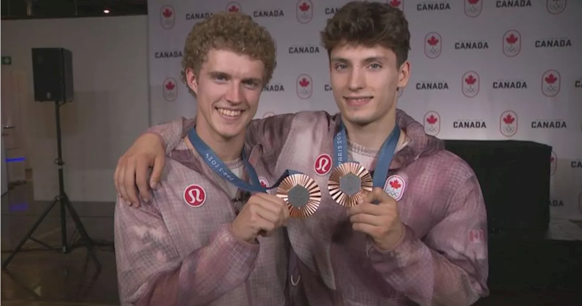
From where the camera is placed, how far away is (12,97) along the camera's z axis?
302 inches

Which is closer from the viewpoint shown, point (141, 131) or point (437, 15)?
point (437, 15)

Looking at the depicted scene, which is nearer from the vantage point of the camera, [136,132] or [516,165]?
[516,165]

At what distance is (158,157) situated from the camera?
4.07 feet

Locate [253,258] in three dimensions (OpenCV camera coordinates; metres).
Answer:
(-0.09, 0.26, 1.04)

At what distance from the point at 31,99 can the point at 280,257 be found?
638 centimetres

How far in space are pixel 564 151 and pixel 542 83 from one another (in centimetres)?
82

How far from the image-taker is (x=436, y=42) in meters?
4.83

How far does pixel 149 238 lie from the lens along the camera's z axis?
3.76 feet

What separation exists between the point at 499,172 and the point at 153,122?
4.09 m

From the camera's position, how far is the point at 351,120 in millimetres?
1282

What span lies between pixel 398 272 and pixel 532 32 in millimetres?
4612

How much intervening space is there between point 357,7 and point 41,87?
3.96 meters

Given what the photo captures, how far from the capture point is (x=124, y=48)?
5867 mm

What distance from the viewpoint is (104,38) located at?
5.94m

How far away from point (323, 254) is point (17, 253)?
4.21 meters

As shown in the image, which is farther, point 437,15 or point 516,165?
point 437,15

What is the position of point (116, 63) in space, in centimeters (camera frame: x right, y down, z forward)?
(-241, -124, 592)

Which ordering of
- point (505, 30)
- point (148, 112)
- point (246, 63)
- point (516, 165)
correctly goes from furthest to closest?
1. point (148, 112)
2. point (505, 30)
3. point (516, 165)
4. point (246, 63)

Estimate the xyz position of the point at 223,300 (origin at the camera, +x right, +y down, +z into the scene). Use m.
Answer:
(-0.19, 0.43, 1.25)

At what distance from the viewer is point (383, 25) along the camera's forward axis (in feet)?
4.04

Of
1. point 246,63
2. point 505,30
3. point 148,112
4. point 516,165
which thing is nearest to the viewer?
point 246,63

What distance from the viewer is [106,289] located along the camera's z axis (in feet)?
11.5
